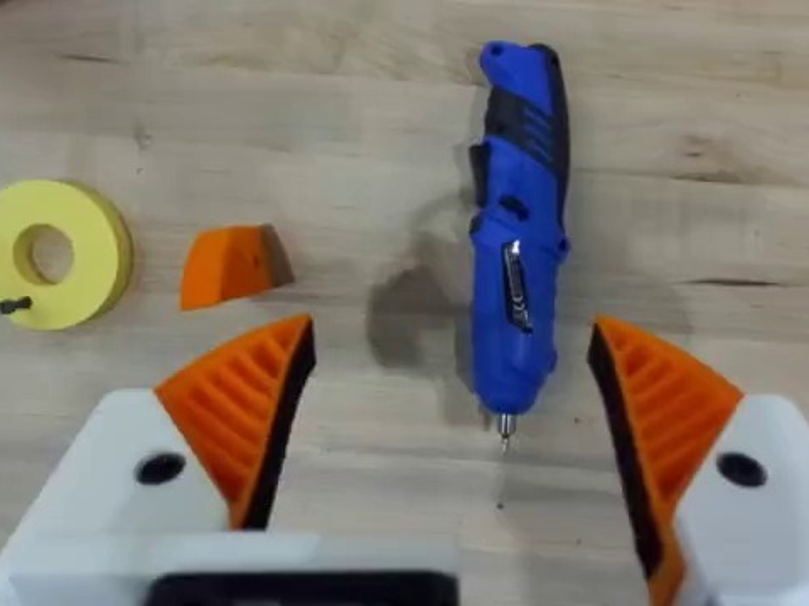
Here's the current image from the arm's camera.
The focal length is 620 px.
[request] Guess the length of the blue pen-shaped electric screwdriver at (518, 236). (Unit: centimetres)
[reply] 20.1
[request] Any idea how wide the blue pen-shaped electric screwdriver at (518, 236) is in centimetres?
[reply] 5.2
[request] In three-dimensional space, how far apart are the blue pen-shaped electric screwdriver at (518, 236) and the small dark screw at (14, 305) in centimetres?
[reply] 28.9
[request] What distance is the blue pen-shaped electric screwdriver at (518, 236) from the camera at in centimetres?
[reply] 32.9
